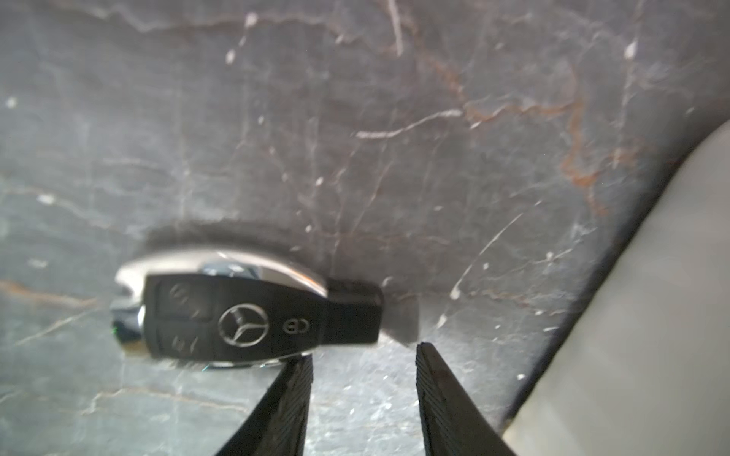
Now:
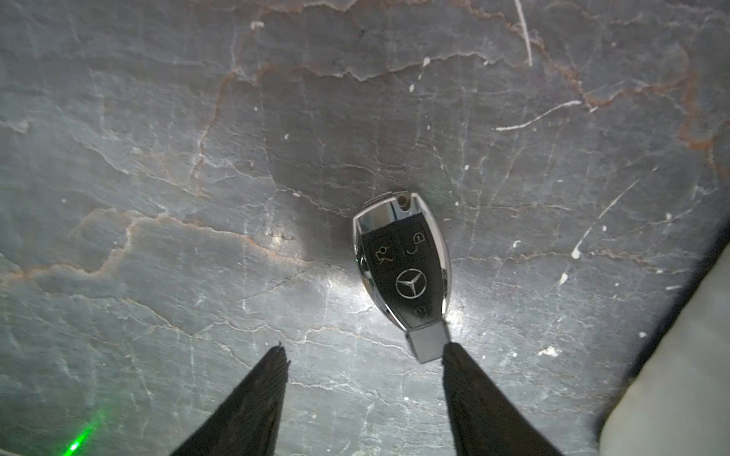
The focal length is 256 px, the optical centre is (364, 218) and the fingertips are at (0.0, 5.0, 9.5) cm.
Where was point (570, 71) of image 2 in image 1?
[449, 71]
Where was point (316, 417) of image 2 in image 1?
out of view
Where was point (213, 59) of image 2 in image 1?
out of view
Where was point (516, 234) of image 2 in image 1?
[386, 270]
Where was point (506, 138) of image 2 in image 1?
[370, 148]
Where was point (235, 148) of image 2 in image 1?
out of view
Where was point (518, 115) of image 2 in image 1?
[385, 119]
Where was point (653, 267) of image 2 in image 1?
[533, 308]
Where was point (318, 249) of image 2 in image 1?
[97, 283]
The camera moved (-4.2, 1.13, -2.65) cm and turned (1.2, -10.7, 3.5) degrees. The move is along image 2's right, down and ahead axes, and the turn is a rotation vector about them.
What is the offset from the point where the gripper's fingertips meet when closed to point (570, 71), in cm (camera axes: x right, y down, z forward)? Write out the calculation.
Match in image 1: (449, 71)
Lens distortion: small
Without the rotation = (449, 71) rotated by (-1.2, 10.7, -3.5) degrees = (495, 60)
Parallax in x = 495 - 570 = -75 px
Pixels from centre = 495 - 364 = 131 px
Depth = (focal length · move right - pixels from centre · move ahead) / parallax = (256 · (-4.2) - 131 · (-2.65)) / (-75) = (-1075.2 - (-347.15)) / (-75) = -728.05 / (-75) = 9.7 cm
Right of the camera ≈ 7.8 cm
Down from the camera ≈ -5.3 cm
From the fingertips = (right, down, depth) - fingertips = (7.8, -5.3, 9.7) - (0.0, 5.0, 9.5) = (7.8, -10.3, 0.2) cm
Between the fingers? no
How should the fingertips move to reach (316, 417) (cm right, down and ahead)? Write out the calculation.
Match in image 1: out of view, so can't triangulate
Depth ≈ 14.2 cm
Right of the camera ≈ -2.6 cm
Down from the camera ≈ 10.4 cm
From the fingertips = (right, down, depth) - fingertips = (-2.6, 10.4, 14.2) - (0.0, 5.0, 9.5) = (-2.6, 5.4, 4.7) cm
Between the fingers? no
